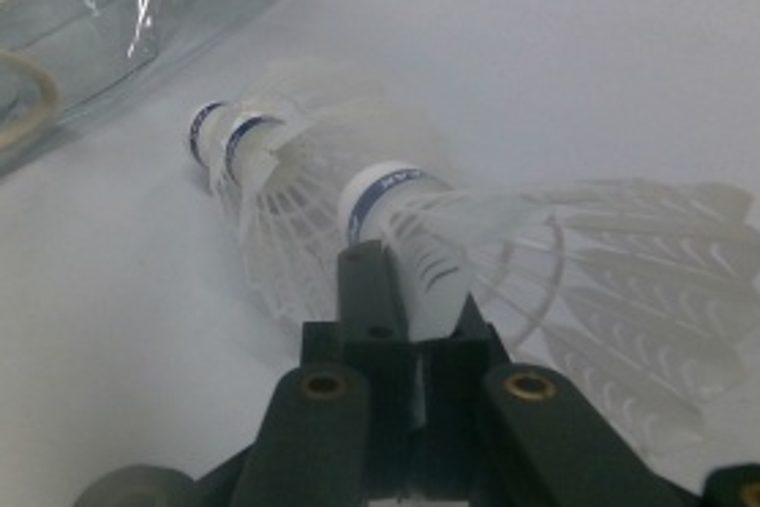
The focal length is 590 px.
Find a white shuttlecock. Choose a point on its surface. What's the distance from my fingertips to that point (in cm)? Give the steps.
Where the fingertips would meet: at (383, 286), depth: about 11.2 cm
White shuttlecock: at (608, 268), depth: about 12.6 cm
Forward = object depth - fingertip depth = 12.6 - 11.2 = 1.4 cm
Right of the fingertips: about 4.9 cm
Down from the fingertips: about -0.3 cm
Straight-line distance = sqrt(forward^2 + right^2 + down^2) = sqrt(1.4^2 + 4.9^2 + (-0.3)^2) = 5.1 cm
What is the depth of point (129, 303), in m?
0.190
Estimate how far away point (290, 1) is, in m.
0.311
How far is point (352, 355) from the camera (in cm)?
7.8
